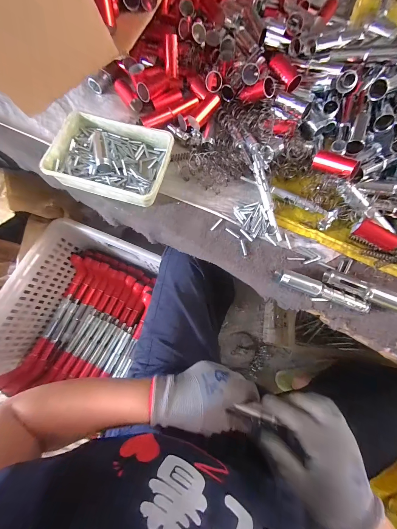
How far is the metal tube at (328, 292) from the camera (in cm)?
35.1
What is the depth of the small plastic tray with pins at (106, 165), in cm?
40.7
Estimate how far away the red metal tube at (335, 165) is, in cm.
35.3
